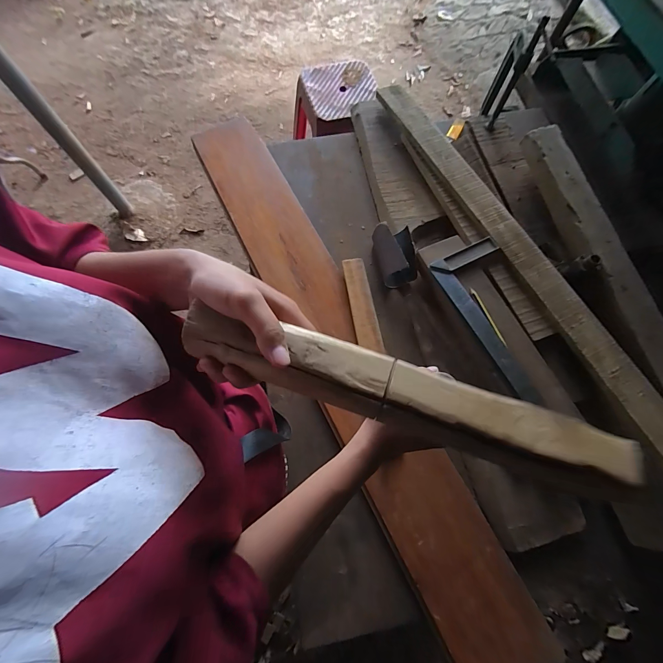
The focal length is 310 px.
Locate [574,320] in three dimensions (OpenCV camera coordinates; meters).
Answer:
(0.363, -0.016, 0.467)

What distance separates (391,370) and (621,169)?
0.750 meters

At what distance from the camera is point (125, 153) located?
1639 mm

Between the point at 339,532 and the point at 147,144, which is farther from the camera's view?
the point at 147,144

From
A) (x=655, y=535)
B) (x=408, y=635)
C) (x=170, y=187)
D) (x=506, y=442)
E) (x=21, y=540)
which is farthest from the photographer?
(x=170, y=187)

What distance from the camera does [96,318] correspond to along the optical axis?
19.8 centimetres

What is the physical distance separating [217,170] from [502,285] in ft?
1.898

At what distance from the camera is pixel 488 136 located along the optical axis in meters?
0.681

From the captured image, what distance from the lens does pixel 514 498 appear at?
1.416 ft

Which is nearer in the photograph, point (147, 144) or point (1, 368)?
point (1, 368)

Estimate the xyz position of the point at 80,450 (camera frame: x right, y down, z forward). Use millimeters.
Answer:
(-134, 63, 167)

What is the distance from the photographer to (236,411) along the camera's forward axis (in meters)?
0.346

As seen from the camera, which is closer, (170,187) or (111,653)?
(111,653)

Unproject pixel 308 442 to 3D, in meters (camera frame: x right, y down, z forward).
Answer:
(-0.036, 0.170, 0.477)

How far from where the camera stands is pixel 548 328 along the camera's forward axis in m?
0.480

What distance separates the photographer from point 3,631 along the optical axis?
11.4cm

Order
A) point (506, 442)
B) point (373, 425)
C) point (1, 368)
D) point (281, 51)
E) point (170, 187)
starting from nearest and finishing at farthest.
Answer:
point (1, 368), point (506, 442), point (373, 425), point (170, 187), point (281, 51)

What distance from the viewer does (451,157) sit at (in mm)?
589

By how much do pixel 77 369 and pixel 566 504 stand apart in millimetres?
568

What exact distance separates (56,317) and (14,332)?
0.77 inches

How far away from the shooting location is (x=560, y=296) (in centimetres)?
48.4

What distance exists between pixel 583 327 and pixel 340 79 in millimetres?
1216

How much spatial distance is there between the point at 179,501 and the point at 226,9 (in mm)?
2902
